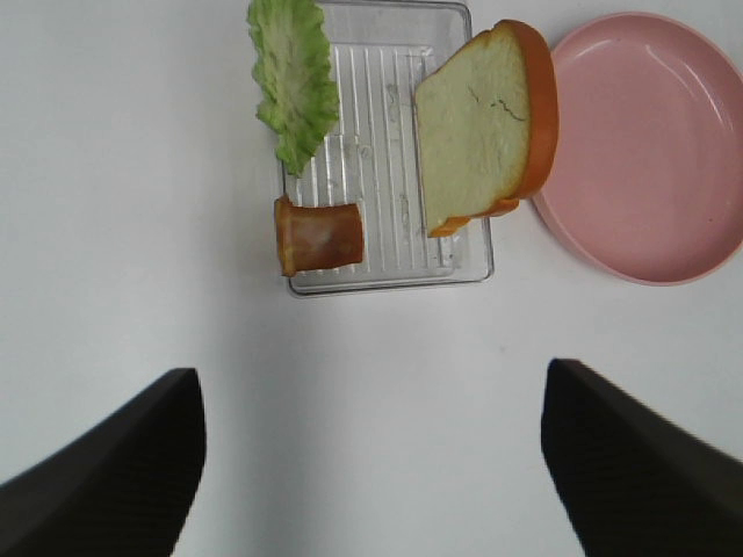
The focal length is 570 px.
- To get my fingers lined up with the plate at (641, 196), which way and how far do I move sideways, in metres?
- Right 0.218 metres
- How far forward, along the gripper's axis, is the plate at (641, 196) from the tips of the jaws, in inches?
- 13.2 inches
